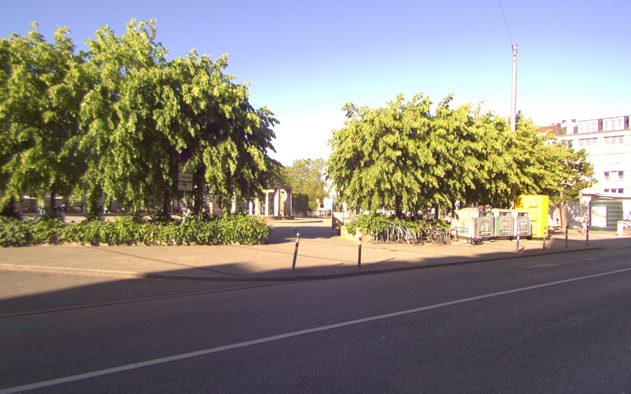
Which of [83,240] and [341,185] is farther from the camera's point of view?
[341,185]

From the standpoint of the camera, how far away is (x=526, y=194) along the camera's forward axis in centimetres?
2010

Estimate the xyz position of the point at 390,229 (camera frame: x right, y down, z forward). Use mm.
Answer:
(3469, 1439, 16038)

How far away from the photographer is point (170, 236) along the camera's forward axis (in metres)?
13.2

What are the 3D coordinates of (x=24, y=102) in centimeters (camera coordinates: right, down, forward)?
(-945, -294, 1122)

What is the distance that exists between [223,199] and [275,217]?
2027cm

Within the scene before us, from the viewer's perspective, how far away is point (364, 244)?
1413cm

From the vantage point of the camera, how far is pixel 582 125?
7499 cm

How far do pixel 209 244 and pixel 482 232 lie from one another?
514 inches

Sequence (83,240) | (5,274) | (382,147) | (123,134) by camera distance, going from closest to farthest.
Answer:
1. (5,274)
2. (123,134)
3. (83,240)
4. (382,147)

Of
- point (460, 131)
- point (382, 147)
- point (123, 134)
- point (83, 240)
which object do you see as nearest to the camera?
point (123, 134)

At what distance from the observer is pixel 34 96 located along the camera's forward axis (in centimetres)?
1146

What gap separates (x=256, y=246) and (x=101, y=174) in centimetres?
580

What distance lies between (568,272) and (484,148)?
11209mm

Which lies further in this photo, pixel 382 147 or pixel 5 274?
pixel 382 147

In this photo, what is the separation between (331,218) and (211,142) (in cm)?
792

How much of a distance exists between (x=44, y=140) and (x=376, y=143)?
12595mm

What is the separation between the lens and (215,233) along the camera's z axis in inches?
541

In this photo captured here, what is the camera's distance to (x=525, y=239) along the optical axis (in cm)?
1768

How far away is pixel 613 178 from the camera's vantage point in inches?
2566

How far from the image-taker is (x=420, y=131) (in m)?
16.7

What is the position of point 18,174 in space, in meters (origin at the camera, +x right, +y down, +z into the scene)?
(-9.86, -0.72, 11.43)

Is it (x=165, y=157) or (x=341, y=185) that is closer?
(x=165, y=157)
